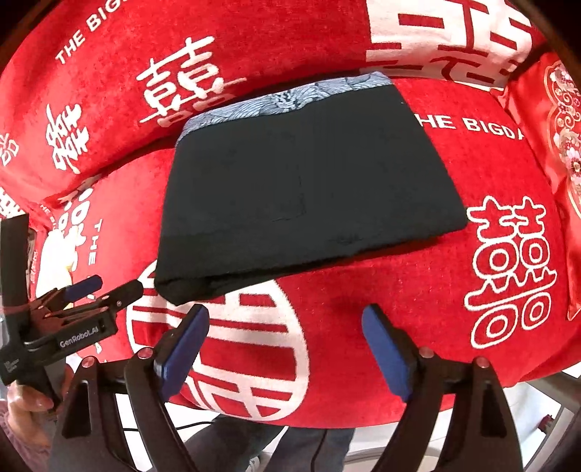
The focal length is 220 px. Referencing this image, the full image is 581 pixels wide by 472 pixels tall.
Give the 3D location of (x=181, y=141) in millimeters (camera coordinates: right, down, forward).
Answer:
(-122, -124, 220)

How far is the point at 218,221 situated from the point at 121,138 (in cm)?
34.8

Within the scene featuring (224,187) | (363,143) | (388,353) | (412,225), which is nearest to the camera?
(388,353)

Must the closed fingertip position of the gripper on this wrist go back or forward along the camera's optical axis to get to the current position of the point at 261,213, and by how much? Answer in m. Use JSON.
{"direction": "forward", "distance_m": 0.046}

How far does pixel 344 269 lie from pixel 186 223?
156 millimetres

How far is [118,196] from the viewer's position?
36.6 cm

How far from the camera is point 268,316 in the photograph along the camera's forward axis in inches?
8.84

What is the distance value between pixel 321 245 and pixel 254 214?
0.061 meters

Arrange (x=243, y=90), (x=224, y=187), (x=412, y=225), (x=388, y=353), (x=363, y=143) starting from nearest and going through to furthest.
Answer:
1. (x=388, y=353)
2. (x=412, y=225)
3. (x=363, y=143)
4. (x=224, y=187)
5. (x=243, y=90)

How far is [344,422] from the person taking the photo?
0.662ft

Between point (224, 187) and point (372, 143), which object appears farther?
point (224, 187)

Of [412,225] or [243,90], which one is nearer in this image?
[412,225]

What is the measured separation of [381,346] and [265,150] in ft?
0.590

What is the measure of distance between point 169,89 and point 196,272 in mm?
299

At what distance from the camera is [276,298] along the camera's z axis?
22.5cm

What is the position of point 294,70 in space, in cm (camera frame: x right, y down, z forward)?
(1.3, -25.4, 24.8)

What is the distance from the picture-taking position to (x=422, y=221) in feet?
0.440

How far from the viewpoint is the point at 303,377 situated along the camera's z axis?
207 mm

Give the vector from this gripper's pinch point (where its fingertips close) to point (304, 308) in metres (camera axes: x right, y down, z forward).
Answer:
(0.018, 0.024, 0.087)

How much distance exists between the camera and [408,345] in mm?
75

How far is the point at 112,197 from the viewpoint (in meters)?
0.373

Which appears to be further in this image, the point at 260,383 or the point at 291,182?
the point at 260,383

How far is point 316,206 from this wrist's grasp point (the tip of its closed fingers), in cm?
7.6

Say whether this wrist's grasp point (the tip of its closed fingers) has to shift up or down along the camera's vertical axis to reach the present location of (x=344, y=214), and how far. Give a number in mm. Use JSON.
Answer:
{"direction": "up", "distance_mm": 60}

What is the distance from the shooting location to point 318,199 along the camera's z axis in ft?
0.525

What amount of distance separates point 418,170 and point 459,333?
6.73 inches

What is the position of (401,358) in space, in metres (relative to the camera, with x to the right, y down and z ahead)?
(0.044, 0.042, 0.069)
